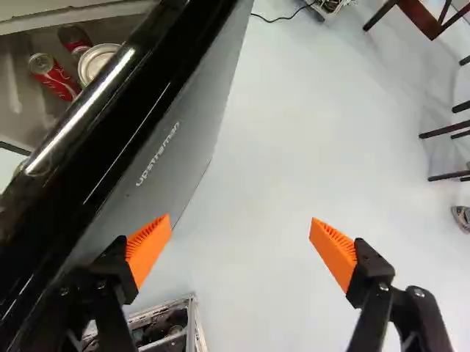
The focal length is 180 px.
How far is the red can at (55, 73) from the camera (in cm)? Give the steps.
Physical size ≈ 5.5 cm
Endpoints: (44, 84), (63, 67)
Size in the image = sqrt((63 - 44)^2 + (84 - 67)^2) = 25 px
Depth = focal length * physical size / size in the image = 180 * 5.5 / 25 = 39.6 cm
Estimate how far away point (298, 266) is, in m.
0.942
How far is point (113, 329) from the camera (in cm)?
8.1
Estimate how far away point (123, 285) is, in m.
0.110
